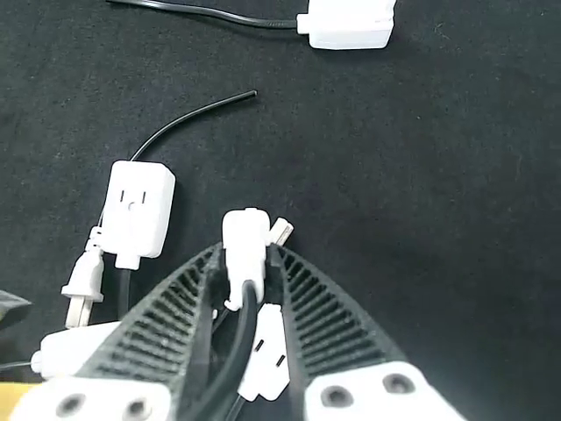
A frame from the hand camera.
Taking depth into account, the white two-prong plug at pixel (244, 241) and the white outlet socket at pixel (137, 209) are 9.9 cm apart.
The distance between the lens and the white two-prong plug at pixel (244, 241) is 12.9 cm.
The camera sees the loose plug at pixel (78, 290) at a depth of 19.6 cm.
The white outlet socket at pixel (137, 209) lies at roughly 20.6 cm from the camera.
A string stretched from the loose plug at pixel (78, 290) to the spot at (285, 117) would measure 14.6 cm.
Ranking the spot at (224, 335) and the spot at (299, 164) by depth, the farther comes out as the spot at (299, 164).
